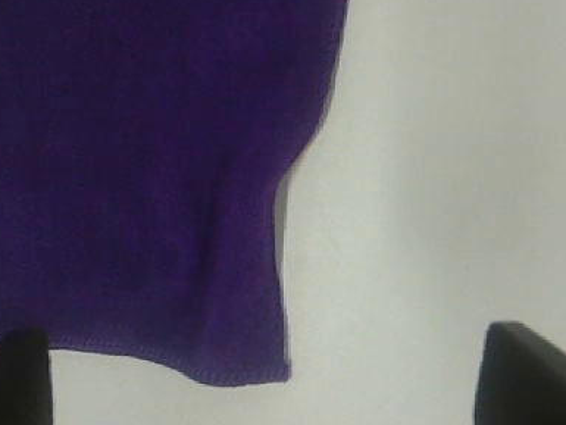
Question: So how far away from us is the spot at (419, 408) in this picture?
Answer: about 245 mm

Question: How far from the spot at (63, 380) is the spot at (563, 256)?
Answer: about 185 mm

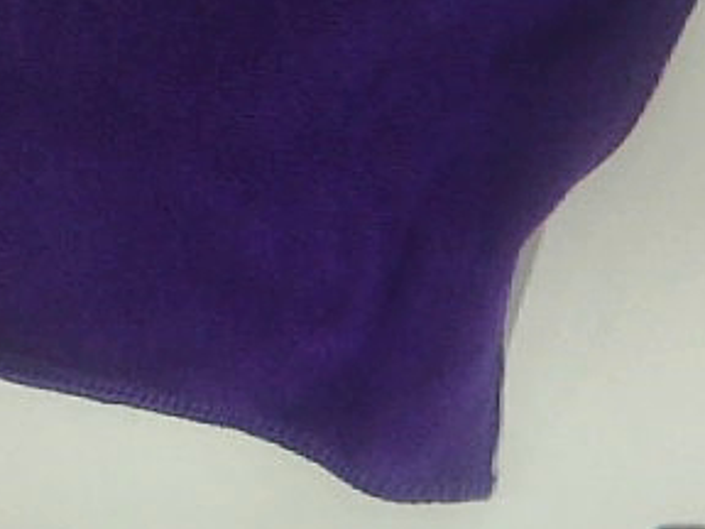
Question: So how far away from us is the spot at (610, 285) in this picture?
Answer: about 266 mm

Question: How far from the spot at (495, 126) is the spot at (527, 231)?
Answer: about 24 mm

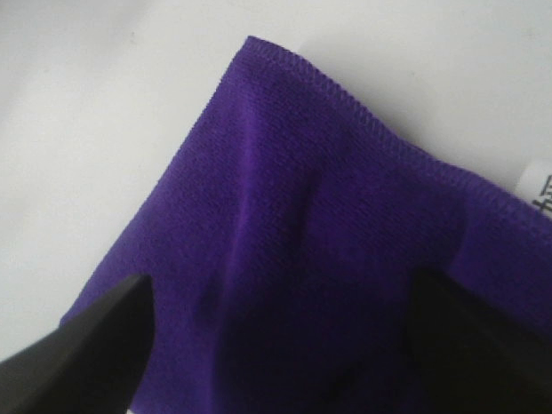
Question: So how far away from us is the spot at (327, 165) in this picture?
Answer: about 128 mm

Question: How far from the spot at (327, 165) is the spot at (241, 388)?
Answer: about 68 mm

